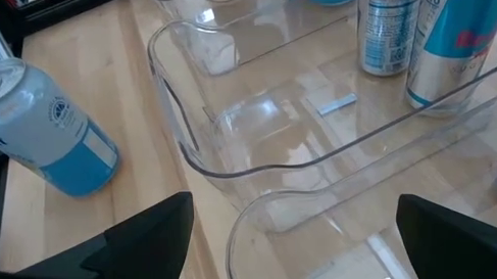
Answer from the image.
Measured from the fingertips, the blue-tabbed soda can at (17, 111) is 23.2 centimeters away.
